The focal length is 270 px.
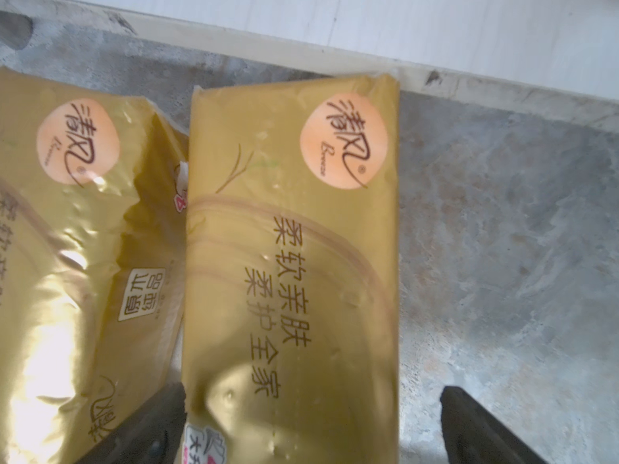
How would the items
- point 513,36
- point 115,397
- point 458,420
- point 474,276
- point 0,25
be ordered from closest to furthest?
point 458,420
point 513,36
point 115,397
point 474,276
point 0,25

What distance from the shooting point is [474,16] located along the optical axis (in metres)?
0.10

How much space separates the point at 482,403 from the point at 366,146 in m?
0.15

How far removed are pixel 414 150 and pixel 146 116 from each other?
14.5cm

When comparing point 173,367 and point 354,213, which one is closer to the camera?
point 354,213

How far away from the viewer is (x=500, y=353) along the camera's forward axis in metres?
0.15

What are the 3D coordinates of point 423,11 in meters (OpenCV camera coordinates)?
(0.044, -0.080, 0.107)

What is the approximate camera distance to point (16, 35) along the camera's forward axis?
0.21 m

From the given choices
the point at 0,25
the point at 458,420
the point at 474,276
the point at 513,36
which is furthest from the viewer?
the point at 0,25

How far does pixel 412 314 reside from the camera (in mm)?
160

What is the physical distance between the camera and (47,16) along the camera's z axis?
0.469ft

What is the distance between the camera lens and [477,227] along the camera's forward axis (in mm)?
160

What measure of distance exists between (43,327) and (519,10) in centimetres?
21.5

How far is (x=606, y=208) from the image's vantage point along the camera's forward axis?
15.2cm

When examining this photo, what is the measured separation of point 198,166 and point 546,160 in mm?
191

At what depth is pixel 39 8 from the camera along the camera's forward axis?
0.457 feet

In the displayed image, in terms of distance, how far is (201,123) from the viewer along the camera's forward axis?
0.11 metres

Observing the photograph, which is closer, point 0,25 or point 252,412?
point 252,412

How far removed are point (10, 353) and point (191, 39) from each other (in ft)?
0.48

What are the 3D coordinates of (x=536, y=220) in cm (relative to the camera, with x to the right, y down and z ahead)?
(13.3, -0.6, 15.6)

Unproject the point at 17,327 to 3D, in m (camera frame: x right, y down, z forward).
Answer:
(-0.118, 0.036, 0.106)

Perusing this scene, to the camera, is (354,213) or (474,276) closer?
(354,213)
